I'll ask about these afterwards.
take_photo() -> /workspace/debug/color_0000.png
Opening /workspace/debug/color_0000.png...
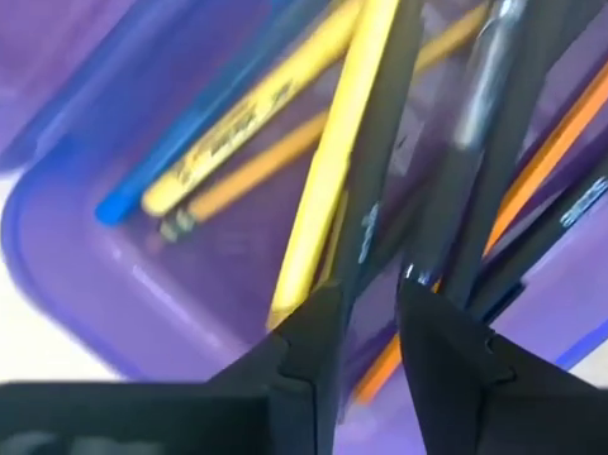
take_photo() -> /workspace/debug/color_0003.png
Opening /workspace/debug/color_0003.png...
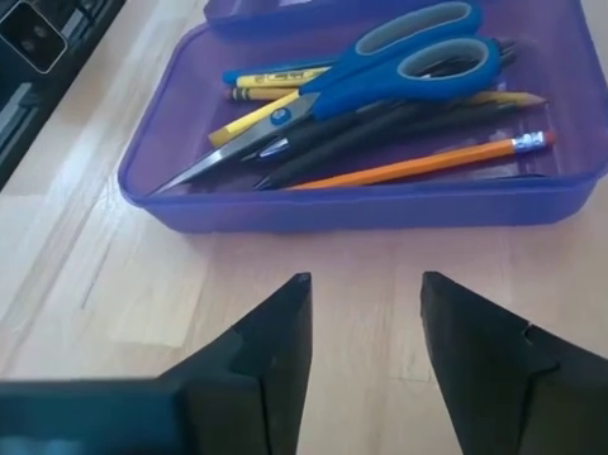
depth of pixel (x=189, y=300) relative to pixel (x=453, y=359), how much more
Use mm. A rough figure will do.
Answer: 118
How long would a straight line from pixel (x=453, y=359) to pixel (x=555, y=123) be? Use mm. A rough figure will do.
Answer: 158
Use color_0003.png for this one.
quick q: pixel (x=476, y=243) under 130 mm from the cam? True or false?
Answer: false
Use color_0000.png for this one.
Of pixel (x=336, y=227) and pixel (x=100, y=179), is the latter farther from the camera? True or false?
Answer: true
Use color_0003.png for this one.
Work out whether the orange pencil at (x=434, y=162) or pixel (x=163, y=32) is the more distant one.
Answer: pixel (x=163, y=32)
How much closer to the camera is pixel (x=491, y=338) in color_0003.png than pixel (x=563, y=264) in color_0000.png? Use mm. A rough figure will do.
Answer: 66
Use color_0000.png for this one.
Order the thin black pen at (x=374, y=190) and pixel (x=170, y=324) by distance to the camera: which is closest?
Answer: thin black pen at (x=374, y=190)
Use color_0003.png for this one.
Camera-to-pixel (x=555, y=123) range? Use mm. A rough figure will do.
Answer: 187
